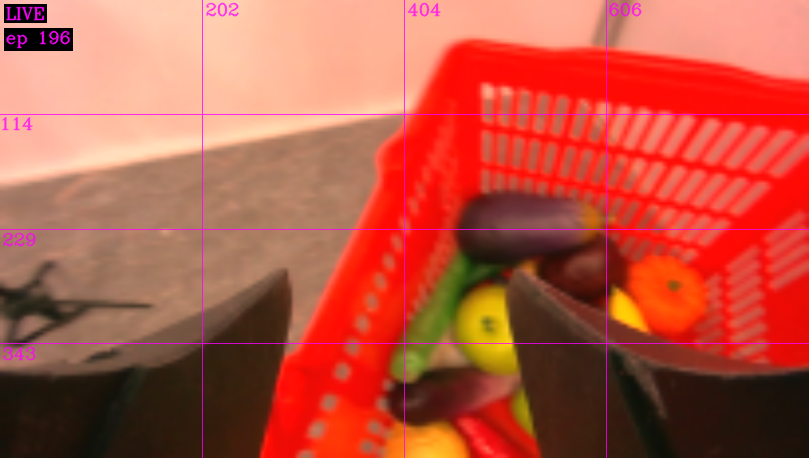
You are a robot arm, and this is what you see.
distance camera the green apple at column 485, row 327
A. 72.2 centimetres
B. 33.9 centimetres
B
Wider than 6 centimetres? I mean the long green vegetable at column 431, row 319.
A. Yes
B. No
B
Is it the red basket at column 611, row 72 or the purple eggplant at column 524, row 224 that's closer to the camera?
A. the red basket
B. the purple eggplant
A
